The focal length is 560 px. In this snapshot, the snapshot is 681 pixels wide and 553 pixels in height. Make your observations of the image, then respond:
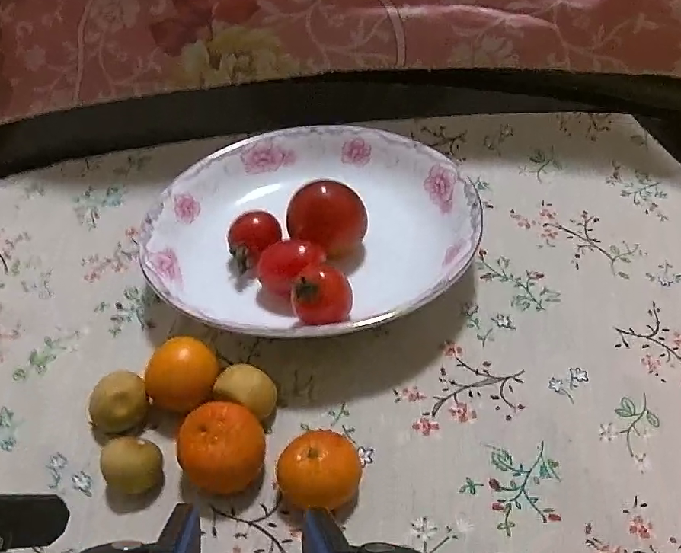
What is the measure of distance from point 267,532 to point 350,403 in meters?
0.070

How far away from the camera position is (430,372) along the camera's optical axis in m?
0.259

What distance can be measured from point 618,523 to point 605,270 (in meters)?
0.153

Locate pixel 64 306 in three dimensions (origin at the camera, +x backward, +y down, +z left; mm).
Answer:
(-308, 14, 162)

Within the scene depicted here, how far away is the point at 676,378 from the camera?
0.244m

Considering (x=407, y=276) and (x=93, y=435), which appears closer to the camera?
(x=93, y=435)

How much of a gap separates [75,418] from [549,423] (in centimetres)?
22.2

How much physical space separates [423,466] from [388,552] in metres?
0.127

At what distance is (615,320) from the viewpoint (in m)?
0.276

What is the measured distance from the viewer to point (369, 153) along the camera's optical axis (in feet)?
1.183

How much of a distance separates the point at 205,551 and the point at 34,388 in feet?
0.446

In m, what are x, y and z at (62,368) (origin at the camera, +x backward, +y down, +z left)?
(-0.271, 0.045, 0.146)

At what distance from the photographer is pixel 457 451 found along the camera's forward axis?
0.745ft

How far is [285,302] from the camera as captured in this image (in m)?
0.288

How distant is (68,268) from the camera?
339 millimetres

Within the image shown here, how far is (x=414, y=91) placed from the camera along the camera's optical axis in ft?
1.249

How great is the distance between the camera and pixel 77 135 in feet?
1.406

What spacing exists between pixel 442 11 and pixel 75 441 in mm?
339

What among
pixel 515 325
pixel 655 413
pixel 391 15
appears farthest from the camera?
pixel 391 15

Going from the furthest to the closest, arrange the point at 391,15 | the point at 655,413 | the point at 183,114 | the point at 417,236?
the point at 183,114, the point at 391,15, the point at 417,236, the point at 655,413

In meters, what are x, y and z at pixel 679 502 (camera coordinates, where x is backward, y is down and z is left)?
(-0.198, 0.086, -0.150)

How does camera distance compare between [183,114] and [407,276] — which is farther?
[183,114]

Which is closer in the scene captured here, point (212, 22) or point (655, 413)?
point (655, 413)
